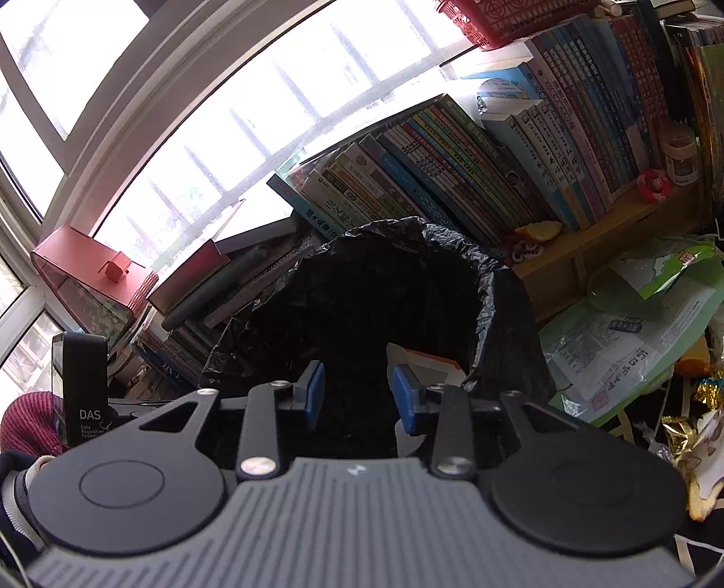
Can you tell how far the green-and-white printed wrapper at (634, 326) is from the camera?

Approximately 0.27 m.

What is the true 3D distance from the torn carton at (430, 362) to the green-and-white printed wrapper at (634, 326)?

The distance is about 0.23 m.

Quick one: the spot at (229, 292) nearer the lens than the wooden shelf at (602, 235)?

No.

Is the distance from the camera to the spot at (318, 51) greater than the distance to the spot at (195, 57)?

Yes.

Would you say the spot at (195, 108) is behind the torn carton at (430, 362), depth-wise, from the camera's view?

Yes.

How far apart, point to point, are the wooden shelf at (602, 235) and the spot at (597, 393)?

About 0.18 m apart.

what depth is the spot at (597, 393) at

About 0.26 m from the camera.

